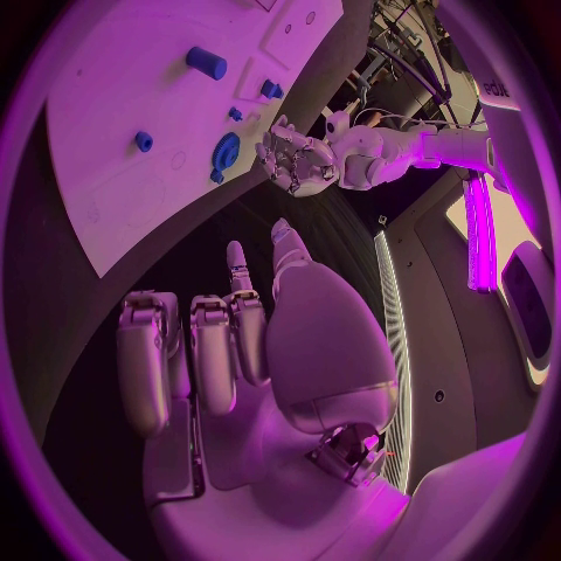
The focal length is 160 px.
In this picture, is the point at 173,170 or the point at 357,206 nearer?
the point at 173,170

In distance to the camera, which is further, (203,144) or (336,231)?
(336,231)

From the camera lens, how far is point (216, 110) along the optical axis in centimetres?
15.7

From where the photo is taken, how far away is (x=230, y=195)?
42.5 cm

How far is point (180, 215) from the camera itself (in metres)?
0.258

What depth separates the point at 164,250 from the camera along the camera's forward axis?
0.271 meters

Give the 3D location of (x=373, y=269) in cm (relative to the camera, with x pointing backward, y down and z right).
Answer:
(-216.4, -13.2, 150.9)

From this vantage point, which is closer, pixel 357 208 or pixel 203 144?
pixel 203 144

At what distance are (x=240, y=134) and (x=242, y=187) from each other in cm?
22.0

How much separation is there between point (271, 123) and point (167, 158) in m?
0.272

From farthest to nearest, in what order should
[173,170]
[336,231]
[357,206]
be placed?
1. [357,206]
2. [336,231]
3. [173,170]

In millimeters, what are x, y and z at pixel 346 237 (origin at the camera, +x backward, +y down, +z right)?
(-1767, -409, 853)

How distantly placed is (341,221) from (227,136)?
1.927 m

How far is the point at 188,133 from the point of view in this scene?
0.486 ft

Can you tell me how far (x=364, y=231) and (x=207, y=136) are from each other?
2.970m

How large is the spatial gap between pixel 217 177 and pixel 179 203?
8.0cm

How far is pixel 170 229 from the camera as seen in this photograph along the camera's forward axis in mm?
252

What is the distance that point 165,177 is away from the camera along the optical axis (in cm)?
16.3

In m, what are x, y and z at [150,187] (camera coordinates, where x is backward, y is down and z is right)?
(-0.149, -0.094, -0.160)

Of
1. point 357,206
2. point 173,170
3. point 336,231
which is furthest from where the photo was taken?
point 357,206

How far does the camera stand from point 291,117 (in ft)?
1.218

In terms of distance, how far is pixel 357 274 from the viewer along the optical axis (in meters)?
1.624

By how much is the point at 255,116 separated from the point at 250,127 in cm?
2.3
